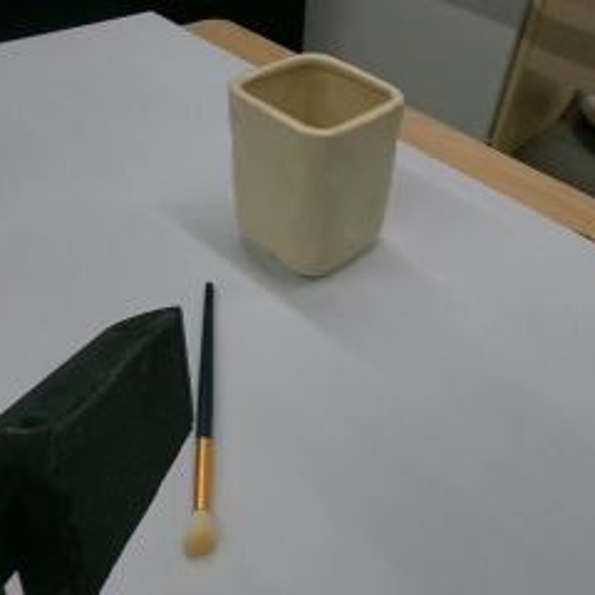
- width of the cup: 94 millimetres
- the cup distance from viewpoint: 280 millimetres
